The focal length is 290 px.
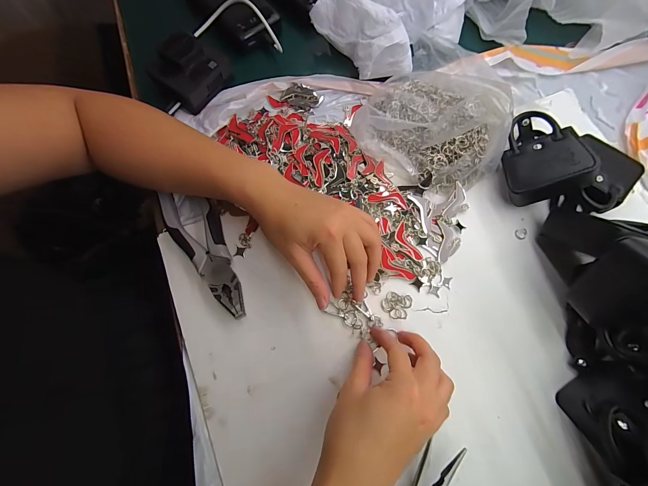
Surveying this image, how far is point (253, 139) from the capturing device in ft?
1.169

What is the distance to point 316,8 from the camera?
1.203 feet

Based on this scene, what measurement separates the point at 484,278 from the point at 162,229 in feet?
1.194

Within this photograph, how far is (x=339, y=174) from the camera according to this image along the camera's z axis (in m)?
0.344

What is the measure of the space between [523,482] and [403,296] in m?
0.198

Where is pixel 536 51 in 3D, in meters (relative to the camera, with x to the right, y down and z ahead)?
(0.290, -0.261, 0.396)

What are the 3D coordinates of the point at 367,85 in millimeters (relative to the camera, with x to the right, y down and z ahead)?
(57, -210, 387)

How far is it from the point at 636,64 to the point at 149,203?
784 mm

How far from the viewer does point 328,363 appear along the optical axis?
0.292 metres

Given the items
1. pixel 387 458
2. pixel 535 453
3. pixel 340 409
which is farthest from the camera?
pixel 535 453

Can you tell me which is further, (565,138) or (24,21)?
(24,21)

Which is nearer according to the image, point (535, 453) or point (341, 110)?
point (535, 453)

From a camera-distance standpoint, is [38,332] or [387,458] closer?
[387,458]

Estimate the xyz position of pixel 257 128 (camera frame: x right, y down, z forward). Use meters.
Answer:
(-0.083, -0.143, 0.364)

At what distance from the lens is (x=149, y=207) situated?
53.5cm

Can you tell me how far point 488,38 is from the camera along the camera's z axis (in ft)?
1.355

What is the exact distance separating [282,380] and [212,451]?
8.5cm

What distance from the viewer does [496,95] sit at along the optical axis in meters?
0.276

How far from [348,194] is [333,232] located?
10.4 cm

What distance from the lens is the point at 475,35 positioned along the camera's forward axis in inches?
16.86

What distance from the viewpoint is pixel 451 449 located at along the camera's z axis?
27.0 centimetres

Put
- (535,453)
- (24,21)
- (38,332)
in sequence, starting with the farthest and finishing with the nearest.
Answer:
1. (24,21)
2. (38,332)
3. (535,453)

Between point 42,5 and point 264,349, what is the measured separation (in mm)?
1043
